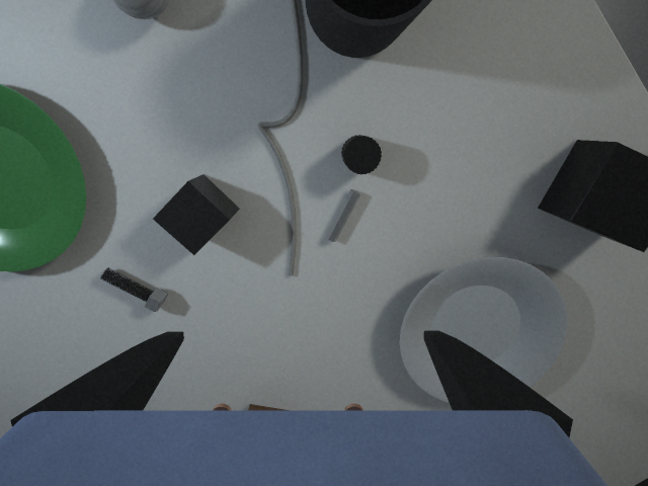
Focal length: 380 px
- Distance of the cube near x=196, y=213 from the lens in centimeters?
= 27.9
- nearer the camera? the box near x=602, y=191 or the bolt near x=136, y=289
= box
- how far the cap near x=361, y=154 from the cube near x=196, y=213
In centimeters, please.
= 12.9
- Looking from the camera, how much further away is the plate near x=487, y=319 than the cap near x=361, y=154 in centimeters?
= 7.0
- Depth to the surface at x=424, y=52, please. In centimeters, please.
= 28.7
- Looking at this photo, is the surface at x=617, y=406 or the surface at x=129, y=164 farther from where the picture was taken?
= surface at x=617, y=406
